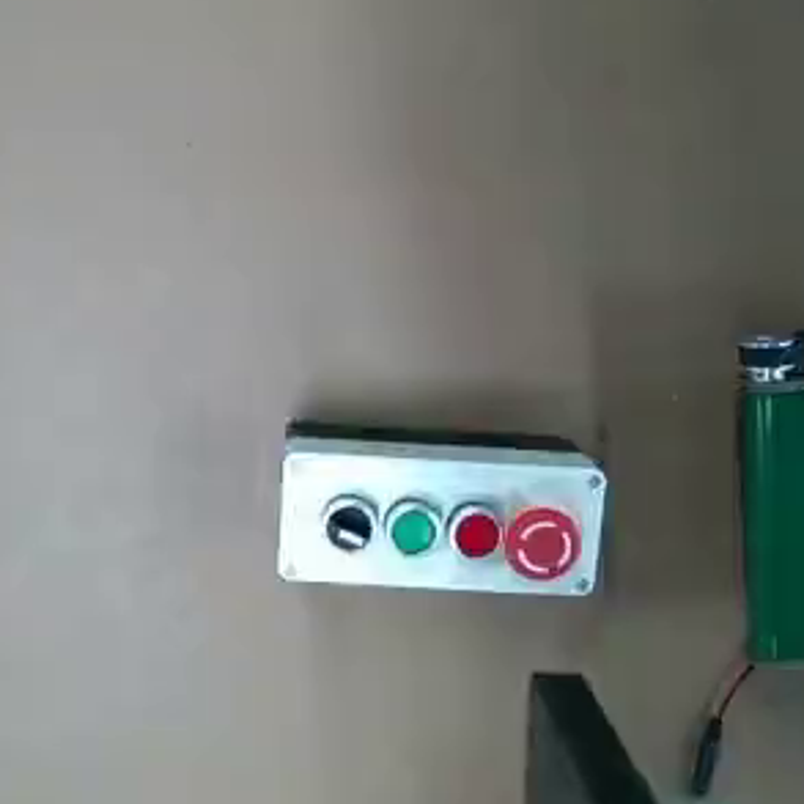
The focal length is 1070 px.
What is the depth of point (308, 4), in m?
0.58
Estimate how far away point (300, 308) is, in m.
0.61
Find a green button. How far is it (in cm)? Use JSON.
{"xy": [412, 528], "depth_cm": 55.5}
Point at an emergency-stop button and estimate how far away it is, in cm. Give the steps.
Pixel: (539, 536)
Endpoints: (506, 544), (580, 544)
Apparent span = 580 - 506 = 74 px
True span: about 3.8 cm
Distance = focal length * true span / apparent span = 1070 * 3.8 / 74 = 54.9 cm
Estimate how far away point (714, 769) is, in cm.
66.0
